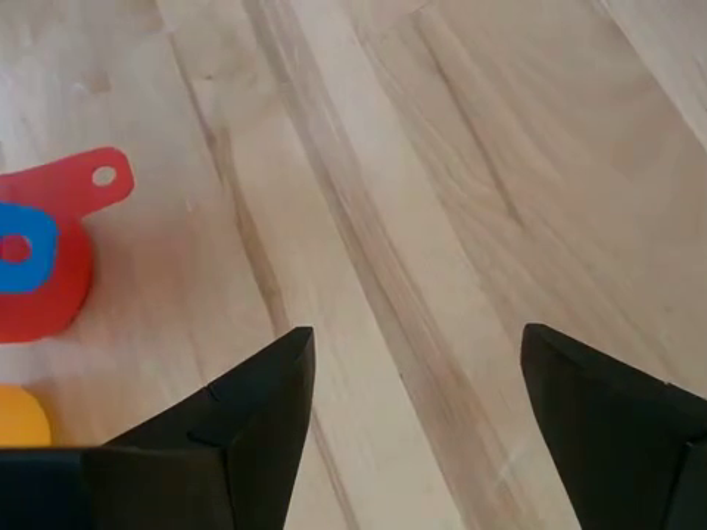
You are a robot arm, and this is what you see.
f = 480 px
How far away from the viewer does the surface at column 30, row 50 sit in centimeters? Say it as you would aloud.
Thirty-two centimetres.
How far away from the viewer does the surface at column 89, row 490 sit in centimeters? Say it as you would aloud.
Four centimetres.
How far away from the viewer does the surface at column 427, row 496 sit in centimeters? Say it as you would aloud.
Eighteen centimetres.
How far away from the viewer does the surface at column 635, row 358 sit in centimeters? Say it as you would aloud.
Sixteen centimetres.
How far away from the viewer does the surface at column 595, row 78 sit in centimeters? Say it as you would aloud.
Eighteen centimetres.
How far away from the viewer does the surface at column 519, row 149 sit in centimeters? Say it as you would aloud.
Nineteen centimetres.
